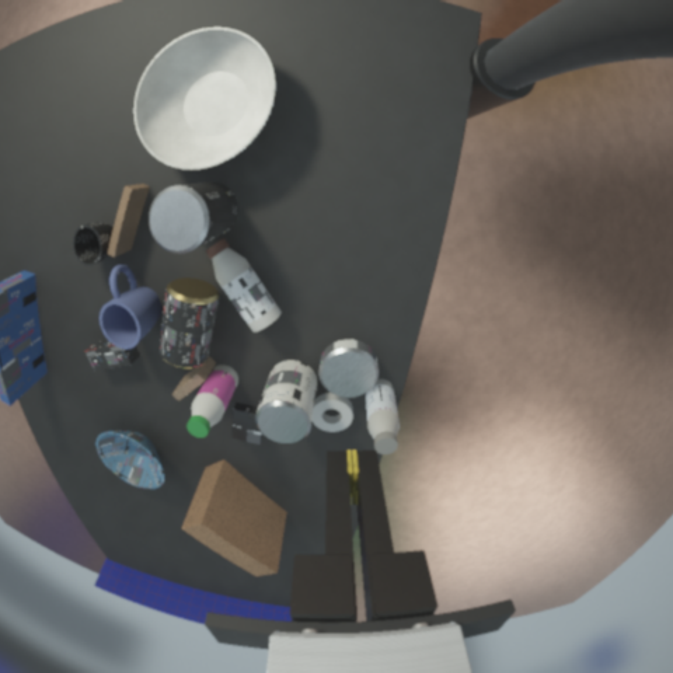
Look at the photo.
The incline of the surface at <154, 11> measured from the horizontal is 0 degrees.
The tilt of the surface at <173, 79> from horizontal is 43 degrees.
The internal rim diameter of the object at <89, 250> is 54 millimeters.
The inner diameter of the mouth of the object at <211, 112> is 175 millimeters.
